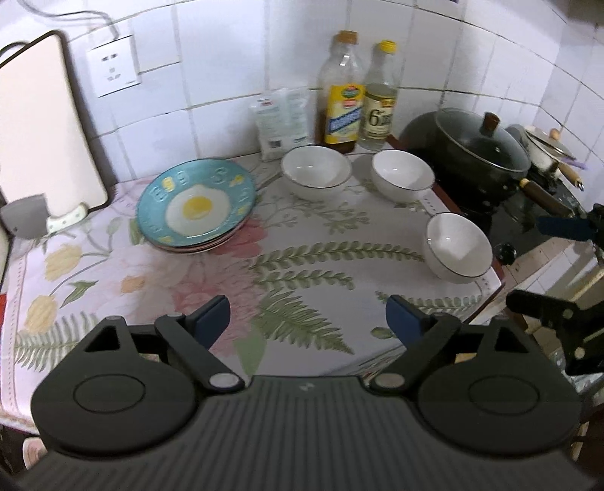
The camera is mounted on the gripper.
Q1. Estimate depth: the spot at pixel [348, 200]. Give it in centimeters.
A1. The depth is 51.4 cm.

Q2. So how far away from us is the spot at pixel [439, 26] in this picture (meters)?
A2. I'd estimate 0.464 m.

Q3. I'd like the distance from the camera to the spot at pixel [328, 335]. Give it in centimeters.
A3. 35.4 cm from the camera.

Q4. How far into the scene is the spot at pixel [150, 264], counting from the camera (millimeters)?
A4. Maybe 407 mm.

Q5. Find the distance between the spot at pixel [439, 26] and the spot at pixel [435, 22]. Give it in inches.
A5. Somewhere around 0.6 in.

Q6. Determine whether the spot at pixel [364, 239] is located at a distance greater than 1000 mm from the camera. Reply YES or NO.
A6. NO

